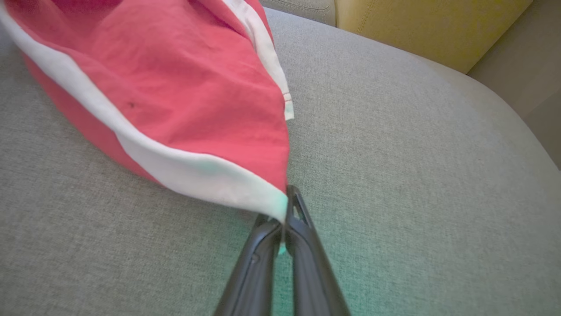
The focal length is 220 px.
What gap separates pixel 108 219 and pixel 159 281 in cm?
4.3

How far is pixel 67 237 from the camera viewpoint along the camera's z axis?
0.342ft

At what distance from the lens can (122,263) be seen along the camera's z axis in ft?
0.34

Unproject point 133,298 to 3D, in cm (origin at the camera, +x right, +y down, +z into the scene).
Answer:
(-7.0, 5.8, 10.0)

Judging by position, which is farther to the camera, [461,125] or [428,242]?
[461,125]

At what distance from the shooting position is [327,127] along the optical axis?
180 millimetres

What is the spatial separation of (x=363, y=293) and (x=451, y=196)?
0.12m

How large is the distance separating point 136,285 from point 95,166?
7.2 centimetres

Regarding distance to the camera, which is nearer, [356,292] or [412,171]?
[356,292]

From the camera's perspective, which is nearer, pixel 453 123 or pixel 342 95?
pixel 342 95

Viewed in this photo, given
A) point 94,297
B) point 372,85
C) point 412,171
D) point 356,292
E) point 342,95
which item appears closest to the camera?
point 94,297

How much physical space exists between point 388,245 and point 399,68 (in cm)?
25.3

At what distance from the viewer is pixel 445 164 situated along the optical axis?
0.635ft

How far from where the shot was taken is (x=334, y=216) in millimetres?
140

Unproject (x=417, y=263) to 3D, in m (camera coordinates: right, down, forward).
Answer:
(0.089, 0.057, 0.138)

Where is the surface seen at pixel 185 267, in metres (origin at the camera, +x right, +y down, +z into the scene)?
(-0.049, 0.047, 0.110)

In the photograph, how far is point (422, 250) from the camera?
0.14 m

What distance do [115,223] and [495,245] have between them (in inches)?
10.11

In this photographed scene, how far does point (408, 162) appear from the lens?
0.598 ft

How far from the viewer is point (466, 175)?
19.2cm

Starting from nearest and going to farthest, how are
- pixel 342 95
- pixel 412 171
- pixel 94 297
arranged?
1. pixel 94 297
2. pixel 412 171
3. pixel 342 95

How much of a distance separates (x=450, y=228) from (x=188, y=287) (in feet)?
0.59

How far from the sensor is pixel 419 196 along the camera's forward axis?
16.6cm
